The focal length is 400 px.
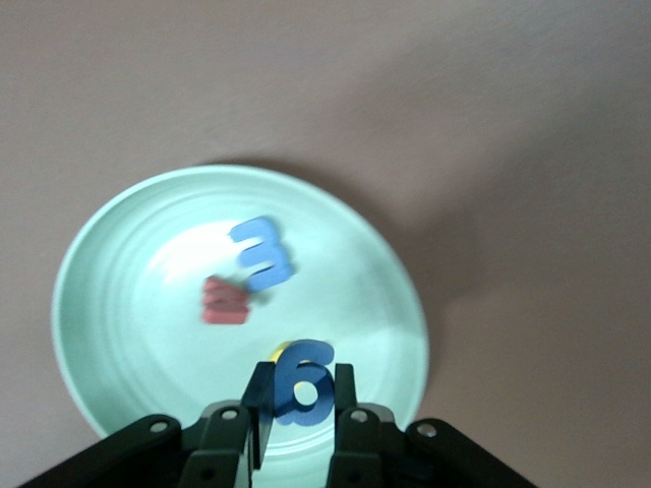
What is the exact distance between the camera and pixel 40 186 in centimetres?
22.0

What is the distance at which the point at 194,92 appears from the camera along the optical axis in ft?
0.654

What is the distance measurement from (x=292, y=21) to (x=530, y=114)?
0.403 feet

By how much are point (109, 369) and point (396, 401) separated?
0.556ft

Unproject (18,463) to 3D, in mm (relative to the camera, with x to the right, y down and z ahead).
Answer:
(-217, 150, 275)

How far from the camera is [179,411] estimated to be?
245 millimetres

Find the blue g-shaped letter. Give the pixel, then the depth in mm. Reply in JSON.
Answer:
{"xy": [303, 382], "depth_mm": 154}

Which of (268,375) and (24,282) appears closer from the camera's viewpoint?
(268,375)

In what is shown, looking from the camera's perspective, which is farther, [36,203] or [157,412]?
[157,412]

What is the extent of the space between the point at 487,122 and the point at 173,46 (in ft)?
0.524

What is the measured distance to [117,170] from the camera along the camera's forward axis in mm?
214

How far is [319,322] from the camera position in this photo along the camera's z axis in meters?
0.222

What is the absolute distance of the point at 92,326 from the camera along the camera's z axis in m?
0.226

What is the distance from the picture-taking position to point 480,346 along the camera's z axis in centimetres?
22.3

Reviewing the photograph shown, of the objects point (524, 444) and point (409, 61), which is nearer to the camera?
point (409, 61)

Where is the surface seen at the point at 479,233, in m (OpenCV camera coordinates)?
(0.079, -0.008, 0.206)

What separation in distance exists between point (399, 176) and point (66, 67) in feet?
0.591

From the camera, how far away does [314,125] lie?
19.9 centimetres
